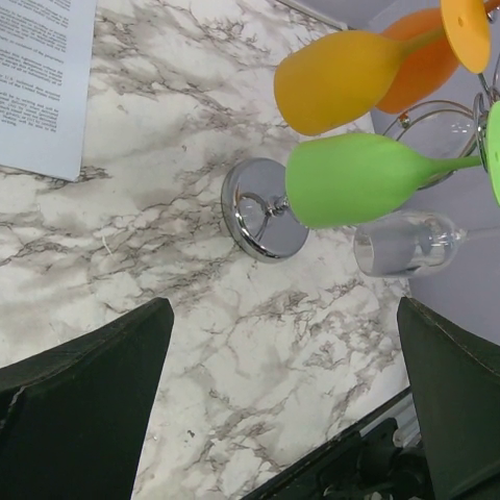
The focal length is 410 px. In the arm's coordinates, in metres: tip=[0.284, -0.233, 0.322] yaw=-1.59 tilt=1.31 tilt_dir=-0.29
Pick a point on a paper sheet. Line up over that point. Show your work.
Paper sheet: at (27, 46)
Where the gripper would land: (45, 356)
Offset right in the picture ≈ -0.069 m
Offset up in the picture ≈ 0.287 m
Picture right, in the arm's axes = (cos(yaw), sin(yaw)) = (cos(-1.59), sin(-1.59)) = (-0.019, -1.000)
Picture up, in the arm's axes = (-sin(yaw), cos(yaw)) = (1.000, -0.019)
Move = offset right * picture right + offset up * picture up = -0.069 * (-0.019, -1.000) + 0.287 * (1.000, -0.019) = (0.288, 0.064) m
New position = tip + move = (0.284, -0.233) + (0.288, 0.064) = (0.572, -0.169) m
Length of the move = sqrt(0.288^2 + 0.064^2) = 0.295 m
Lined up before moving (within 0.02 m)? 0.295 >= 0.02, so no
